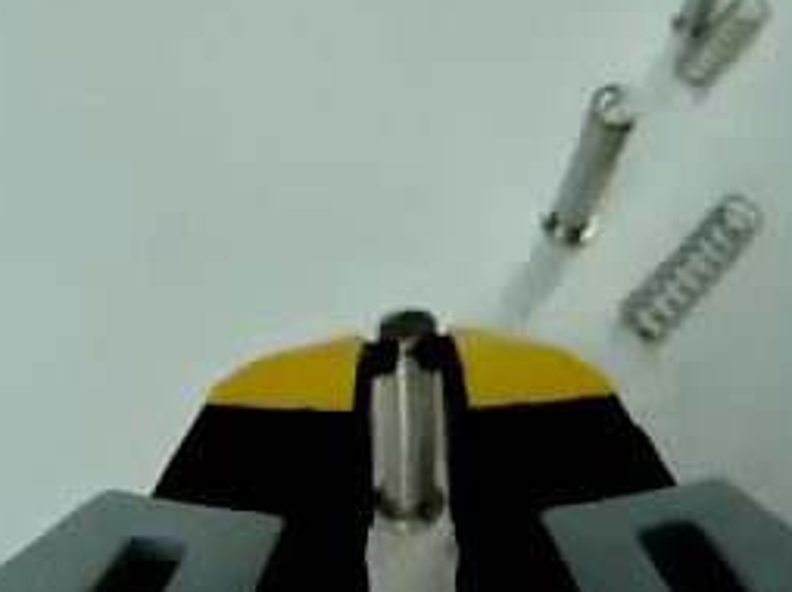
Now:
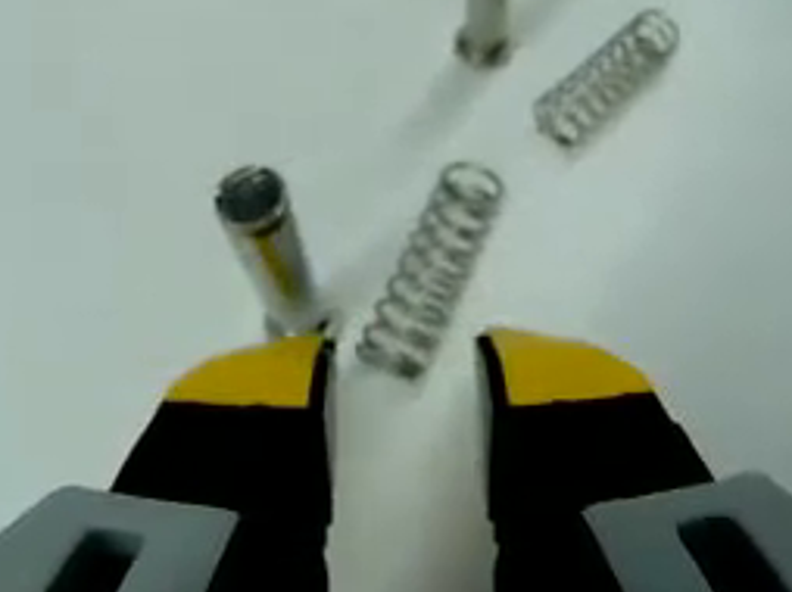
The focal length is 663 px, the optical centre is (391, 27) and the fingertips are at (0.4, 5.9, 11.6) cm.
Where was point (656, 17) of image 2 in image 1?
[740, 202]
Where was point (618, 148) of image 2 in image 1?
[698, 329]
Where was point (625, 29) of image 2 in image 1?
[710, 217]
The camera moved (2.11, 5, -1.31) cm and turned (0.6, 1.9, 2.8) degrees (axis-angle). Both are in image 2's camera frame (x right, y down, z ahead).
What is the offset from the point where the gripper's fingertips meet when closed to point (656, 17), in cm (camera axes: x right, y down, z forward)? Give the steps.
In image 1: (740, 202)
Lens distortion: too large to triangulate
Depth ≈ 19.4 cm
Right of the camera ≈ 8.2 cm
Down from the camera ≈ -0.3 cm
Offset = (right, down, depth) - fingertips = (8.2, -0.3, 19.4) - (0.4, 5.9, 11.6) = (7.8, -6.2, 7.8) cm
Between the fingers? no
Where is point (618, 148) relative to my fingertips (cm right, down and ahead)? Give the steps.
In image 1: (698, 329)
Lens distortion: too large to triangulate
Depth ≈ 17.0 cm
Right of the camera ≈ 6.2 cm
Down from the camera ≈ 3.3 cm
Offset = (right, down, depth) - fingertips = (6.2, 3.3, 17.0) - (0.4, 5.9, 11.6) = (5.8, -2.6, 5.4) cm
Between the fingers? no
